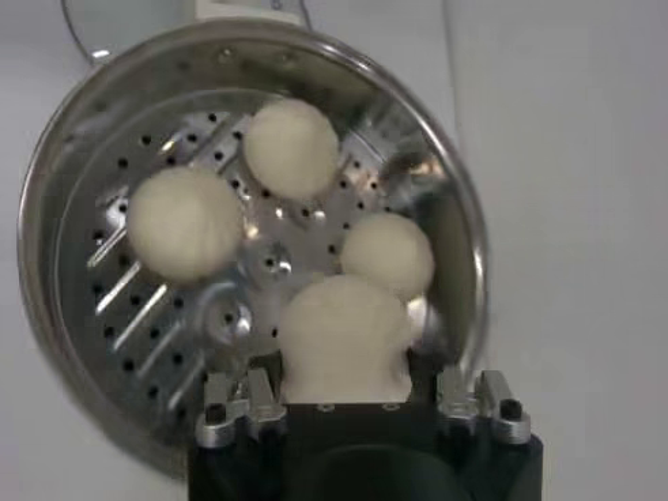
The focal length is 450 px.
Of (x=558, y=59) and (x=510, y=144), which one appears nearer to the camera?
(x=558, y=59)

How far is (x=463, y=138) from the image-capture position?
2.174ft

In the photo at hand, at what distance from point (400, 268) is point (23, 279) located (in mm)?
239

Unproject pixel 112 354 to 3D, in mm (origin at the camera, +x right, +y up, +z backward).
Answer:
(-139, -65, -279)

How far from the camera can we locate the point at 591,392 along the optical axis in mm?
460

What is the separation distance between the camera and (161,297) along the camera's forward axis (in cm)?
30.1

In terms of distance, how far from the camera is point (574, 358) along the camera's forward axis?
1.575ft

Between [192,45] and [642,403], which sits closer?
[192,45]

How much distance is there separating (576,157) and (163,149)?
43.1 centimetres

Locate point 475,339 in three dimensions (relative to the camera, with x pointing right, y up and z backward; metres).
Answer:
(0.100, -0.063, -0.318)

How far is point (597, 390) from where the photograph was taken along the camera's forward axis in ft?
1.489

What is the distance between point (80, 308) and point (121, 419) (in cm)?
7.3

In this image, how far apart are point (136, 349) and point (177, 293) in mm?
44

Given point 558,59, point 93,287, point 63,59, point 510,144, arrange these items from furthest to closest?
point 510,144 → point 558,59 → point 63,59 → point 93,287

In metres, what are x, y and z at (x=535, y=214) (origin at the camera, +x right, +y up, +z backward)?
(0.244, 0.044, -0.548)

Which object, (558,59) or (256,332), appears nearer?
(256,332)

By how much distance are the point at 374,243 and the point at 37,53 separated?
0.409m

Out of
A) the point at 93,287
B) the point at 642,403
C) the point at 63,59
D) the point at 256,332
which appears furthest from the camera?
the point at 63,59

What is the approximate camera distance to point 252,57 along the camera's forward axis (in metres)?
0.331

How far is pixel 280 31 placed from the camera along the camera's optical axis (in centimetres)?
31.4

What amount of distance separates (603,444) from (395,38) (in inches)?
22.30

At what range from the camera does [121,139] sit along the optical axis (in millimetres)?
315

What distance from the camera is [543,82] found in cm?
54.7
